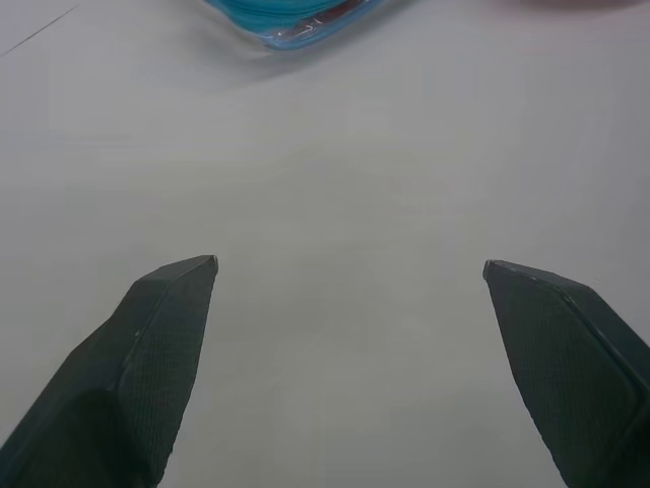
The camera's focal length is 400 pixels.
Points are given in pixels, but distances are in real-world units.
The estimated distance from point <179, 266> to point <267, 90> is 14.9cm.
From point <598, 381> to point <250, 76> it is 20.7cm.
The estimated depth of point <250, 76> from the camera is 21.4cm.
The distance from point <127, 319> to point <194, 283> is 1.9cm.
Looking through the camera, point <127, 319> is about 6.5cm away.
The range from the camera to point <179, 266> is 8.6cm.
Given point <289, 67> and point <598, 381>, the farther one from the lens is point <289, 67>.
